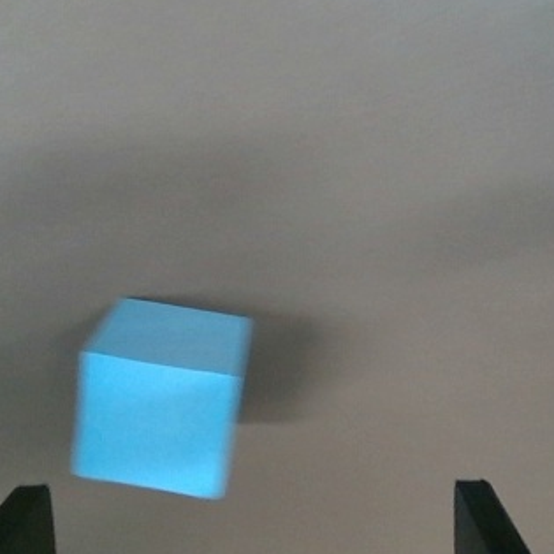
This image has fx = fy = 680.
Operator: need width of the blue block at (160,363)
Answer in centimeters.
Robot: That'd be about 5.8 centimeters.
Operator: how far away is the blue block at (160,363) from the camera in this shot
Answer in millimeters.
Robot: About 249 millimeters from the camera.
